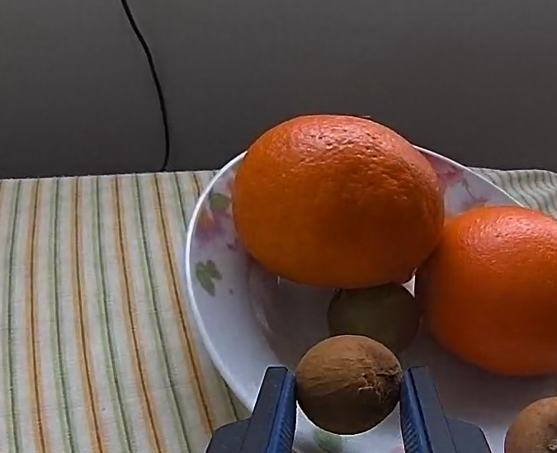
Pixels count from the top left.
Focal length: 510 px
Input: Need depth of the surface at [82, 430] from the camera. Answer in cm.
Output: 14.3
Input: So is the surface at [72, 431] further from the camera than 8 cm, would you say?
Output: Yes.
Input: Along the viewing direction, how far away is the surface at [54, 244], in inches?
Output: 7.6
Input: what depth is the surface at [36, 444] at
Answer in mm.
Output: 136
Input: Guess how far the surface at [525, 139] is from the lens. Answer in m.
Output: 0.574
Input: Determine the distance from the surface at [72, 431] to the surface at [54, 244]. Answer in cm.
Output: 8.0
